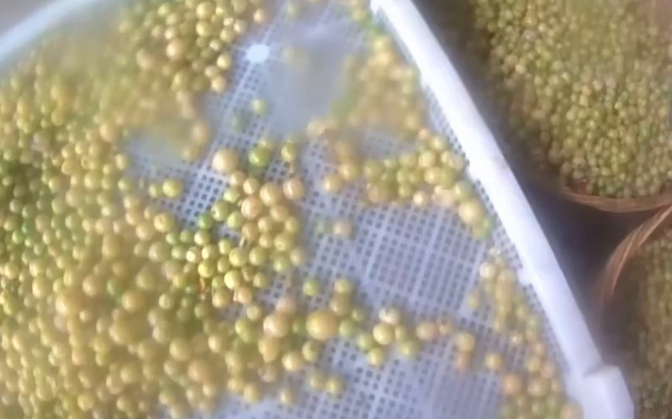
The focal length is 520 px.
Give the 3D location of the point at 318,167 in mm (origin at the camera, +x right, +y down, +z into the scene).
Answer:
(-15, -36, 437)

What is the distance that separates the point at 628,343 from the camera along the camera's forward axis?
54.6 centimetres

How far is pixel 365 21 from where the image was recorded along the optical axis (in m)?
0.470

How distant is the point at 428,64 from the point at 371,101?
58 millimetres

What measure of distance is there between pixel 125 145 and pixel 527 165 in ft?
1.443

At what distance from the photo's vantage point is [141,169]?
43.3cm

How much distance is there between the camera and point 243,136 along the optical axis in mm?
439

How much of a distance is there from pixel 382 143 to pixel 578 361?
9.47 inches

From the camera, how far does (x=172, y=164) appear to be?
42.9 cm

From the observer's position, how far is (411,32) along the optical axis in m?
0.437

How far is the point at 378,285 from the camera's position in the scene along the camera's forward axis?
408 mm

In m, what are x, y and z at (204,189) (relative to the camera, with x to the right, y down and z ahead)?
(-0.109, -0.019, 0.423)

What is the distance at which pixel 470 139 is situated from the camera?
410 mm

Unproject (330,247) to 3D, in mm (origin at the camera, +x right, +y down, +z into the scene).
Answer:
(-5, 31, 417)

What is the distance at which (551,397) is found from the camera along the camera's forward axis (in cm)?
37.2
